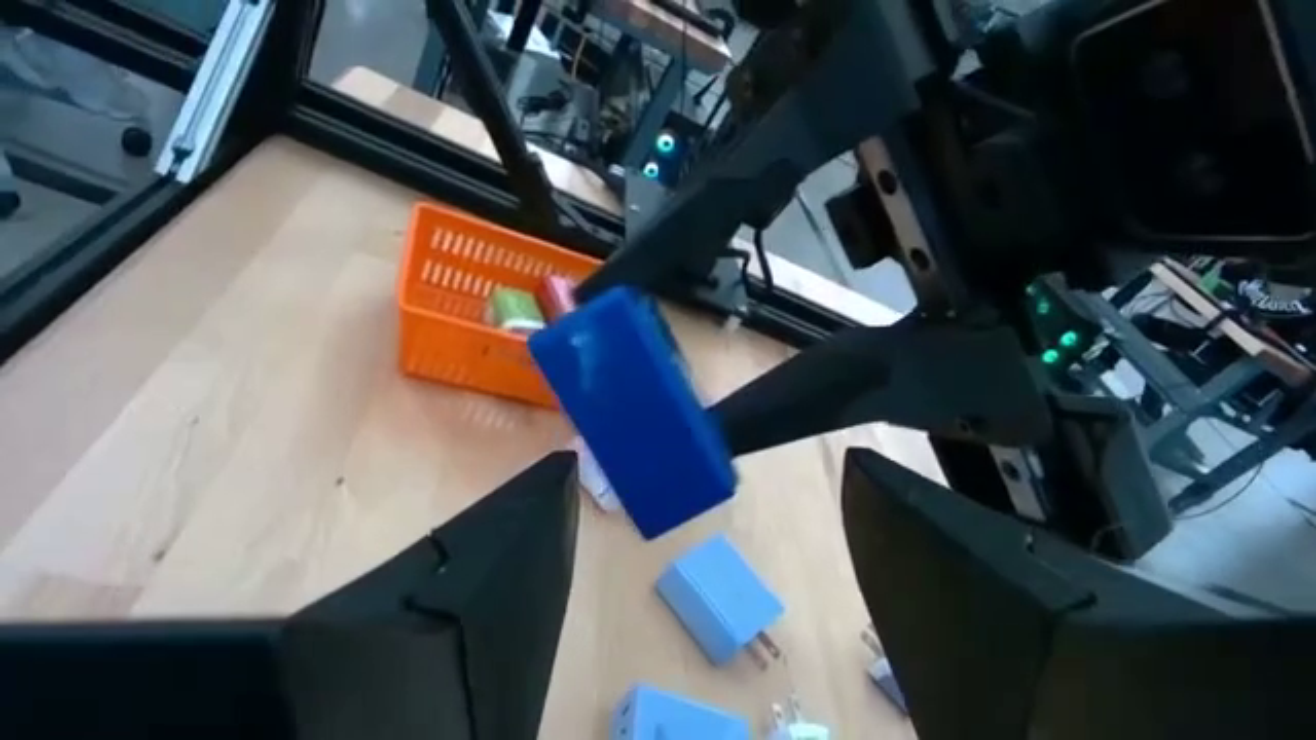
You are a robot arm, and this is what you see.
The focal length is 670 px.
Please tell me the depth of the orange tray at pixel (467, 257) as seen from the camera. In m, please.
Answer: approximately 0.454 metres
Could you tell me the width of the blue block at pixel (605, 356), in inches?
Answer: approximately 0.7 inches
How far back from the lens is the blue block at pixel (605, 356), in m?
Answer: approximately 0.094 metres
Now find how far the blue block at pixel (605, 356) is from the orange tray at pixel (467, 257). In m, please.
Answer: approximately 0.386 metres
